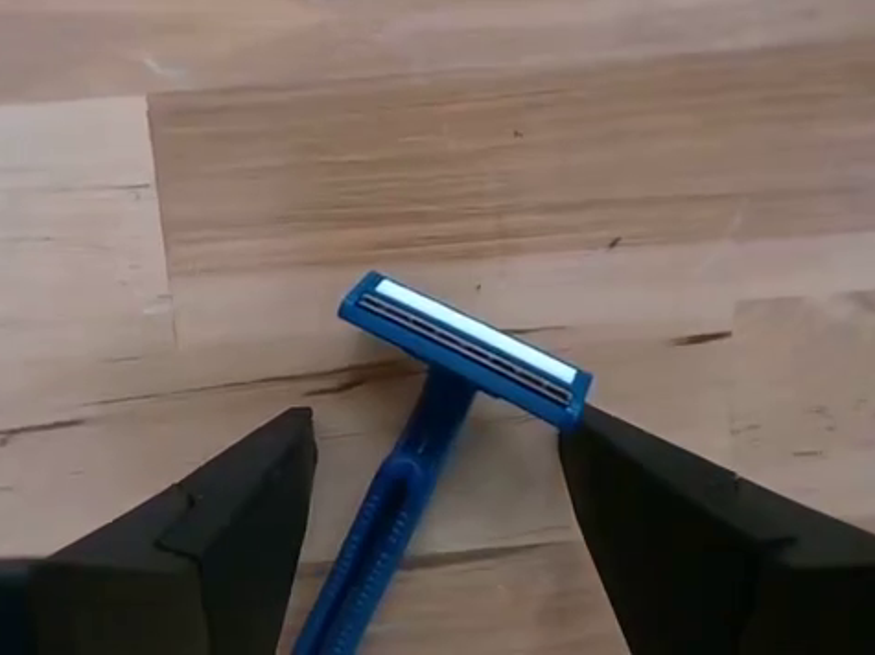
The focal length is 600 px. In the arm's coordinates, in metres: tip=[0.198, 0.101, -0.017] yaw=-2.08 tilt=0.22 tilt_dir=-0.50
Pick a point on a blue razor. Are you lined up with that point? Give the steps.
Blue razor: pixel (422, 425)
Going straight down, the gripper lands at: (444, 425)
Gap right in the picture: about -0.004 m
Gap up in the picture: about 0.001 m
Picture right, in the arm's axes = (cos(yaw), sin(yaw)) = (cos(-2.08), sin(-2.08)) = (-0.487, -0.873)
Picture up, in the arm's axes = (-sin(yaw), cos(yaw)) = (0.873, -0.487)
Move = gap right * picture right + gap up * picture up = -0.004 * (-0.487, -0.873) + 0.001 * (0.873, -0.487) = (0.003, 0.003) m
Target = tip + move = (0.198, 0.101) + (0.003, 0.003) = (0.201, 0.104) m
Length of the move = sqrt(0.003^2 + 0.003^2) = 0.004 m
Lined up (within 0.02 m)? 0.004 < 0.02, so yes
